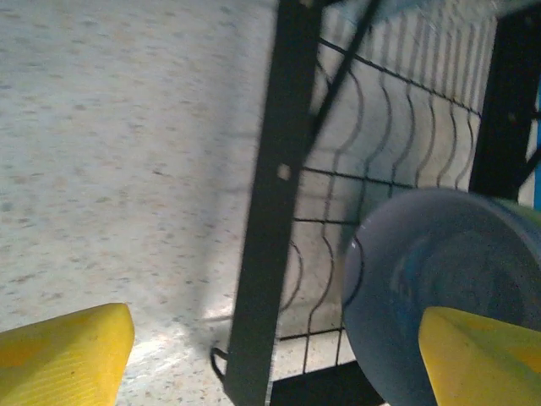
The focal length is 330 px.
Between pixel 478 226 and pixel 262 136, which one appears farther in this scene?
pixel 478 226

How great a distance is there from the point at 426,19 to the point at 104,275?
1.111ft

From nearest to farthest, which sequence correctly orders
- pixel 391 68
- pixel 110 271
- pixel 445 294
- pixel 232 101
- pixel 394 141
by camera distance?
pixel 110 271, pixel 232 101, pixel 445 294, pixel 391 68, pixel 394 141

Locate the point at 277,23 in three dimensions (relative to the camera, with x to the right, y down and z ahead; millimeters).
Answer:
(4, -107, 195)

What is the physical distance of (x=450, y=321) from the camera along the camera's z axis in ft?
0.26

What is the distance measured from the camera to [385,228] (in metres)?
0.26

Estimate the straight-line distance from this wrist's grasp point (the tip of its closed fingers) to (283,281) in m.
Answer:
0.08

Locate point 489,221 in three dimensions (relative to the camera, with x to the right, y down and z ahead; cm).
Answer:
(14.4, 1.2, 21.3)

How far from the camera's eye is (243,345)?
0.644ft

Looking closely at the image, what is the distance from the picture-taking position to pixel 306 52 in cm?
17.4

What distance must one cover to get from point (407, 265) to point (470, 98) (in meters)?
0.23

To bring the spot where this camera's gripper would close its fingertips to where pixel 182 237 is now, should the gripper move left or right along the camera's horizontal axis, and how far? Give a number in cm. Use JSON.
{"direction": "left", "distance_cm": 5.9}

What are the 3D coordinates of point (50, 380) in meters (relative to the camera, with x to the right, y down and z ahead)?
(-0.042, 0.034, 0.062)

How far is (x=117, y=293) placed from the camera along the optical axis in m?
0.20

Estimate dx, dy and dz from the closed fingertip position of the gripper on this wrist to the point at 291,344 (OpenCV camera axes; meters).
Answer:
(0.017, 0.087, 0.188)

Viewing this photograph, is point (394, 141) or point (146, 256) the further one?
point (394, 141)

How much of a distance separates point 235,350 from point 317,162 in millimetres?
153

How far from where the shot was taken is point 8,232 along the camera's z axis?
0.545 ft

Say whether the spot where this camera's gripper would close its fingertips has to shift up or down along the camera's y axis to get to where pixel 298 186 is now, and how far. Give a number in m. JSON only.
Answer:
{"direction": "up", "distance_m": 0.043}

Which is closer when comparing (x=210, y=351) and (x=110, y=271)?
(x=110, y=271)

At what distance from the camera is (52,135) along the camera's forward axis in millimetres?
171

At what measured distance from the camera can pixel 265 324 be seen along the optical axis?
182 mm

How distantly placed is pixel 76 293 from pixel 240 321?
0.315 ft

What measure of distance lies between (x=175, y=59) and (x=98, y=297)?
15.0cm

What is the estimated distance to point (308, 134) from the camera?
0.564ft

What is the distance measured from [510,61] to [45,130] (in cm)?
41.9

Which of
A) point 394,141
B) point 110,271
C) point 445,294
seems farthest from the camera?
point 394,141
